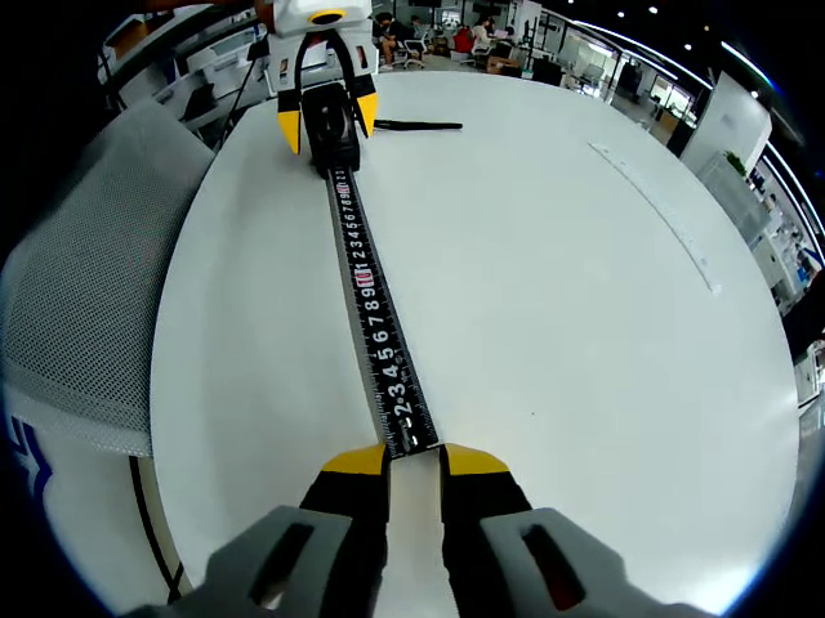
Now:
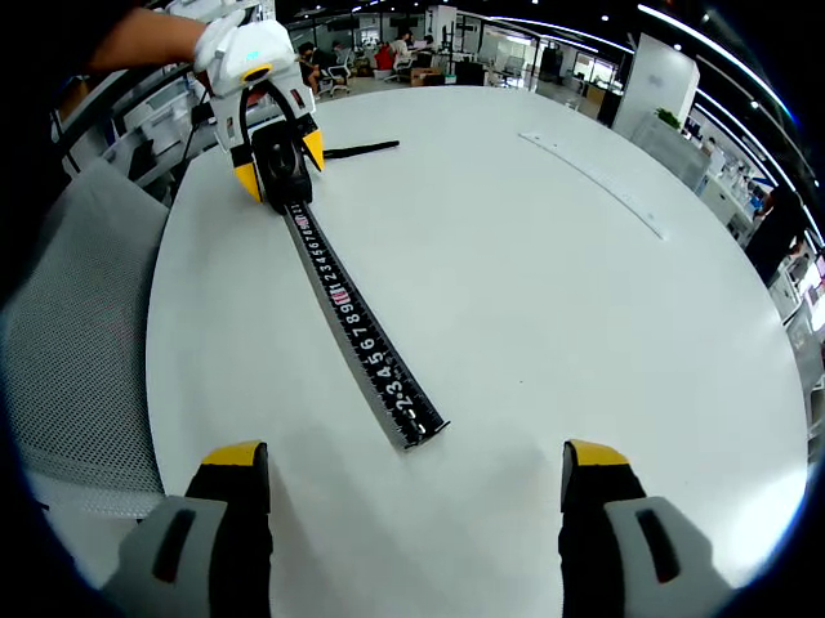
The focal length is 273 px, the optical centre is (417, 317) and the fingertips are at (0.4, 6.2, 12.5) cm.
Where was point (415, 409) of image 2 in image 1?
[413, 418]
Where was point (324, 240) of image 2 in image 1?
[361, 213]
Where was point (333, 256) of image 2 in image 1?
[367, 233]
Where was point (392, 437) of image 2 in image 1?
[382, 442]
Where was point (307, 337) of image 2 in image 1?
[321, 315]
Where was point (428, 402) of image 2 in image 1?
[428, 415]
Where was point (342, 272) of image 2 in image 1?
[372, 252]
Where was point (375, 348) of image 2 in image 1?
[388, 343]
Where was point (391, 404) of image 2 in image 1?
[388, 408]
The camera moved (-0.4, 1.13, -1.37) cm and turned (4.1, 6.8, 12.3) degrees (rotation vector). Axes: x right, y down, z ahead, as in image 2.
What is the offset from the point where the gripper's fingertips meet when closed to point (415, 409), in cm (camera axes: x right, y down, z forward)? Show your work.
Match in image 1: (413, 418)
Lens distortion: small
Without the rotation = (413, 418) rotated by (-4.1, -6.8, -12.3) degrees = (405, 443)
Shift in y = 443 - 409 = 34 px
Pixels from centre = 443 - 317 = 126 px
Depth = (focal length * move down - pixels from centre * move ahead) / shift = (273 * 1.13 - 126 * (-1.37)) / 34 = (308.49 - (-172.62)) / 34 = 481.11 / 34 = 14.2 cm
Right of the camera ≈ -0.1 cm
Down from the camera ≈ 5.0 cm
From the fingertips = (right, down, depth) - fingertips = (-0.1, 5.0, 14.2) - (0.4, 6.2, 12.5) = (-0.5, -1.2, 1.7) cm
Would the fingertips close on that exact spot? no
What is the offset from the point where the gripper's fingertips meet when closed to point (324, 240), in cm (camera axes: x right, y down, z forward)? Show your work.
Match in image 1: (361, 213)
Lens distortion: too large to triangulate
Estimated depth ≈ 20.3 cm
Right of the camera ≈ -7.4 cm
Down from the camera ≈ -6.2 cm
From the fingertips = (right, down, depth) - fingertips = (-7.4, -6.2, 20.3) - (0.4, 6.2, 12.5) = (-7.8, -12.4, 7.8) cm
Would the fingertips close on that exact spot? no
